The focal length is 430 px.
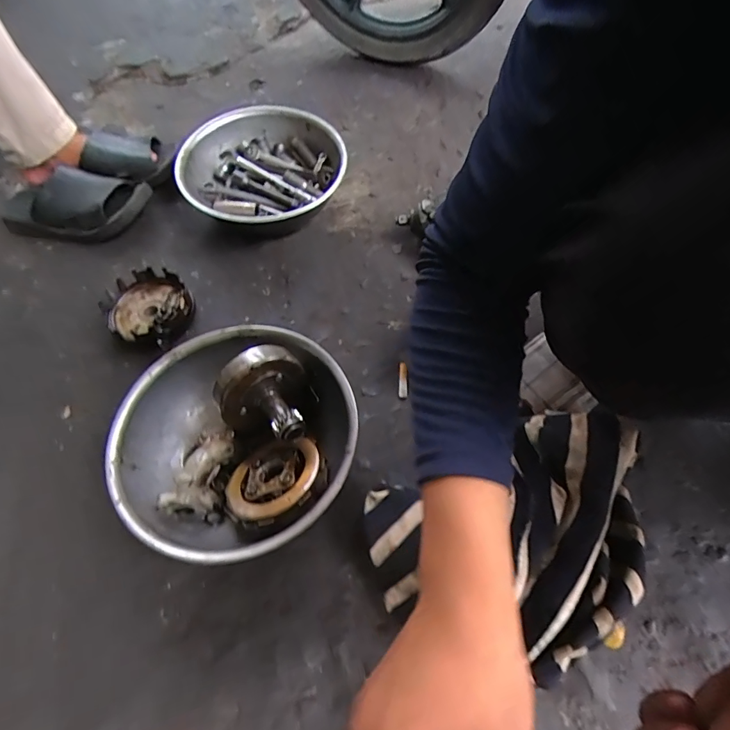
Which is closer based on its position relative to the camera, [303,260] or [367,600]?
[367,600]

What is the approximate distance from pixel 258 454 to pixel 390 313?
0.274 metres

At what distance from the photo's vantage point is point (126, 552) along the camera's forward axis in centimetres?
49.2

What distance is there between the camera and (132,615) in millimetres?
459

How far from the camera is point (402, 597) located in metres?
0.421

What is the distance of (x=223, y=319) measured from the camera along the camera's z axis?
2.069 ft

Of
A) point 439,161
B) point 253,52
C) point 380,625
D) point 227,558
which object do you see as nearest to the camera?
point 227,558

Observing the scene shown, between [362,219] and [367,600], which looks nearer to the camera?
[367,600]

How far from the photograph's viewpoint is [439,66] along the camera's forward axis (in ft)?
2.983

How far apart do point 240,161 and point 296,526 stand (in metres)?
0.598

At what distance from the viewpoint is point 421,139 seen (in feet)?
2.735

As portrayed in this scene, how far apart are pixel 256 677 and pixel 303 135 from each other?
0.774 meters

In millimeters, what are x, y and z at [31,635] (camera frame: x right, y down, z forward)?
(-346, 280, 449)

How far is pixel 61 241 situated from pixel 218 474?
0.510 m

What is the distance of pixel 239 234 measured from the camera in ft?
2.338

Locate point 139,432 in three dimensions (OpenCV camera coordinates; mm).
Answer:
(-260, 78, 499)

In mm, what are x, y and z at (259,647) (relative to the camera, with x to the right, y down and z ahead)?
(-107, 286, 439)

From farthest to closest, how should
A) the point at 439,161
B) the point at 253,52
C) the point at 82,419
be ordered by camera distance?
the point at 253,52 > the point at 439,161 > the point at 82,419

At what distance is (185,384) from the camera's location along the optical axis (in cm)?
53.8

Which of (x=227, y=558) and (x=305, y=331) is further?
(x=305, y=331)

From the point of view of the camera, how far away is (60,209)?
0.709 meters

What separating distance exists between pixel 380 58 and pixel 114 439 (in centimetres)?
93.8

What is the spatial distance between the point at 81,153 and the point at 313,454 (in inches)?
24.74
